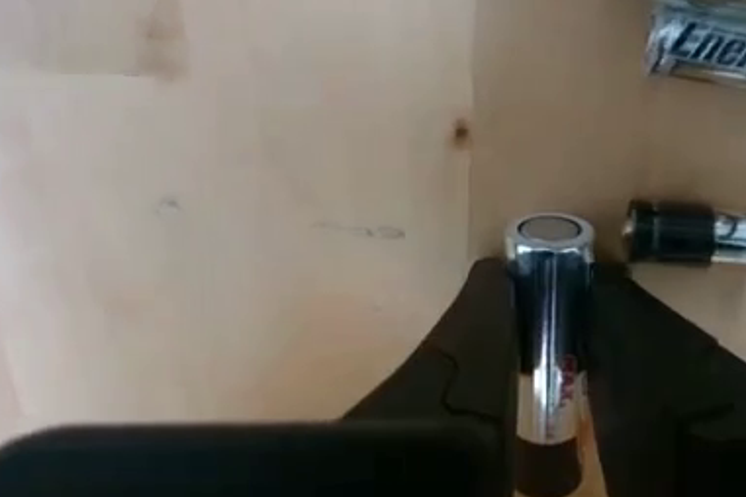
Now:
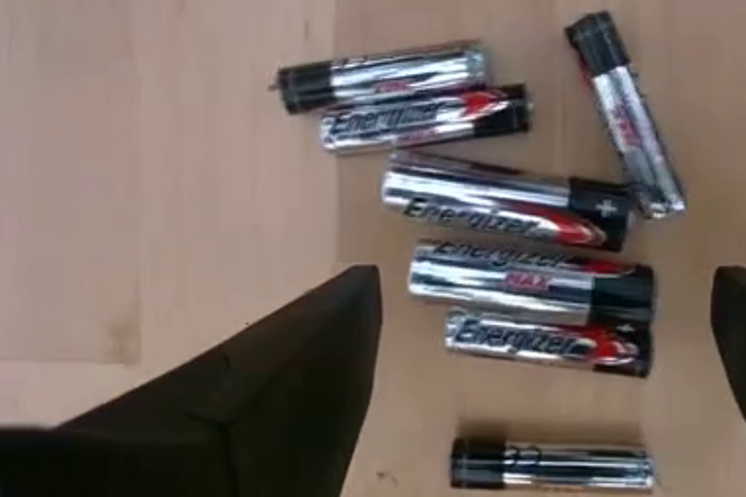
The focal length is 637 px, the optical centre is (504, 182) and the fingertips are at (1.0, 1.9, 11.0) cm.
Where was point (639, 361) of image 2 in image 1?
out of view
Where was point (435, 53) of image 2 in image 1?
out of view
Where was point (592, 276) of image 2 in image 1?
out of view
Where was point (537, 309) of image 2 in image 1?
out of view
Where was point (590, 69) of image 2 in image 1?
out of view
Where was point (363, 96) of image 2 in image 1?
out of view
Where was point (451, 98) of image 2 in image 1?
out of view
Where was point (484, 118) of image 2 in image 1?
out of view
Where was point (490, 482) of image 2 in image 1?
[692, 254]
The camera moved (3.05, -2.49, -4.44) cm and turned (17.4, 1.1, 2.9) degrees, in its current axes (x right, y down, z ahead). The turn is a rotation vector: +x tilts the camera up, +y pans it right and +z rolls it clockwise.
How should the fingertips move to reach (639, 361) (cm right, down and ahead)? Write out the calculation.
Same point in image 1: out of view, so can't triangulate
Depth ≈ 12.8 cm
Right of the camera = (x − centre x) × depth ÷ focal length = (639 − 504) × 12.8 ÷ 637 = 2.7 cm
Down from the camera = (y − centre y) × depth ÷ focal length = (361 − 182) × 12.8 ÷ 637 = 3.6 cm
From the fingertips = (right, down, depth) − fingertips = (2.7, 3.6, 12.8) − (1.0, 1.9, 11.0) = (1.7, 1.7, 1.8) cm
If I closed now, would that point be between the fingertips? no
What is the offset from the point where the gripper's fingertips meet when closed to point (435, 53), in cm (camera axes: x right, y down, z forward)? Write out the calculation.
Same point in image 1: out of view, so can't triangulate
Depth ≈ 13.0 cm
Right of the camera = (x − centre x) × depth ÷ focal length = (435 − 504) × 13.0 ÷ 637 = -1.4 cm
Down from the camera = (y − centre y) × depth ÷ focal length = (53 − 182) × 13.0 ÷ 637 = -2.6 cm
From the fingertips = (right, down, depth) − fingertips = (-1.4, -2.6, 13.0) − (1.0, 1.9, 11.0) = (-2.4, -4.5, 2.0) cm
If I closed now, would that point be between the fingertips? no
